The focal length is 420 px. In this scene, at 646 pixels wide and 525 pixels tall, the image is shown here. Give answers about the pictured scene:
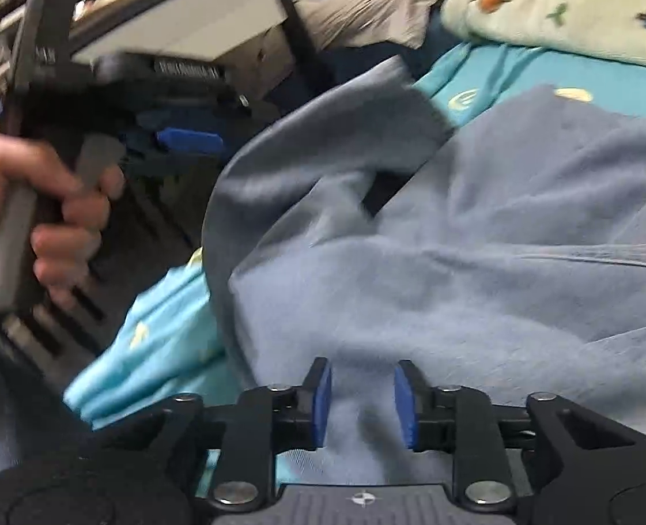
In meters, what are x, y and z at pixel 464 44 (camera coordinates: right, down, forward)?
(0.243, -0.390, 0.667)

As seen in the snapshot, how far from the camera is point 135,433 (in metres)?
0.075

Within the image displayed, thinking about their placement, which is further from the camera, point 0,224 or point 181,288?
point 181,288

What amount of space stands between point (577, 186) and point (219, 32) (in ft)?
2.360

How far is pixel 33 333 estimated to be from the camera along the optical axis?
1274 millimetres

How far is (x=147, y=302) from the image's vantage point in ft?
1.411

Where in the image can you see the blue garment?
(479, 257)

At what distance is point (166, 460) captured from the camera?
0.064 meters

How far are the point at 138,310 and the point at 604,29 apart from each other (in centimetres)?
68.1

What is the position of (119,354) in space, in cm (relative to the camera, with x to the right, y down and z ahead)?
(-19.4, 8.5, 36.8)

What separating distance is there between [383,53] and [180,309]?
34.34 inches

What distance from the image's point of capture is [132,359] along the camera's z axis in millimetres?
357

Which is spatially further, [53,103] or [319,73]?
[319,73]

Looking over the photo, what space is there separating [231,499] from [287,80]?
1280mm

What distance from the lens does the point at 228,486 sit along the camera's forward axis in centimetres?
6.0

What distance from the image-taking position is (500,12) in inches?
22.45

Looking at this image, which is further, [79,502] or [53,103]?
[53,103]

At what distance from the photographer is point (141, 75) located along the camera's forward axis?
180 millimetres
